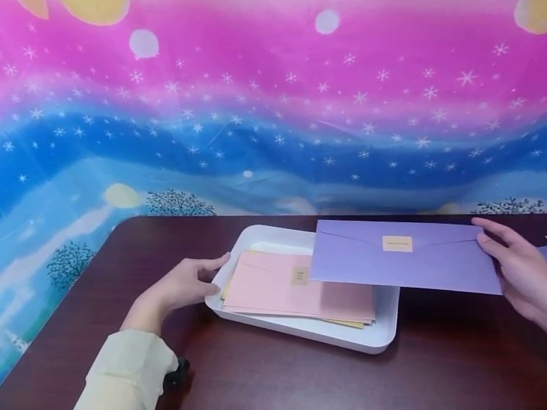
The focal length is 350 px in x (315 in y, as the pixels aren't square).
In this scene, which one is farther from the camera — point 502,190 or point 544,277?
point 502,190

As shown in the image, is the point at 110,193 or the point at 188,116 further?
the point at 110,193

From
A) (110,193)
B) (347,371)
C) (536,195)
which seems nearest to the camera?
(347,371)

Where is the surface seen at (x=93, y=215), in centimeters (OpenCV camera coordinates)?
(-34.4, 2.2, 68.2)

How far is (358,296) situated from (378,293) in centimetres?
2.8

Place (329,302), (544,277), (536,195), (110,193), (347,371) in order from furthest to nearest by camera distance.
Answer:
1. (110,193)
2. (536,195)
3. (329,302)
4. (347,371)
5. (544,277)

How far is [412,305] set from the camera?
51.9 cm

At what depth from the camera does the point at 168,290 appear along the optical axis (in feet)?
1.520

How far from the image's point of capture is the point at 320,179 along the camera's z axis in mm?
575

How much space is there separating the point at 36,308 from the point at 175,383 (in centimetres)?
28.2

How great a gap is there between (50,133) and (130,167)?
5.38 inches

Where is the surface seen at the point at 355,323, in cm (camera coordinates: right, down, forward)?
(11.3, 18.1, 49.3)

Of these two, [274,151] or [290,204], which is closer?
[274,151]

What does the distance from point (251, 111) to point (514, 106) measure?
0.341 m

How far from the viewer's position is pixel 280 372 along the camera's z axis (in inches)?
18.22

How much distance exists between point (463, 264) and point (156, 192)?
1.777 feet

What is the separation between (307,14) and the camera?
385 mm

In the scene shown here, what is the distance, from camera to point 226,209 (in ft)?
2.305

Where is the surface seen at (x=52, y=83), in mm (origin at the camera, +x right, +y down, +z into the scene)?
(-341, -210, 542)

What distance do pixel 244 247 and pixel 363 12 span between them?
41.9 cm

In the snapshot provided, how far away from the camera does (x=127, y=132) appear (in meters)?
0.578

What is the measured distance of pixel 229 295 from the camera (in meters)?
0.549

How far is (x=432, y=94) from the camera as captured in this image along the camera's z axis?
1.390 feet
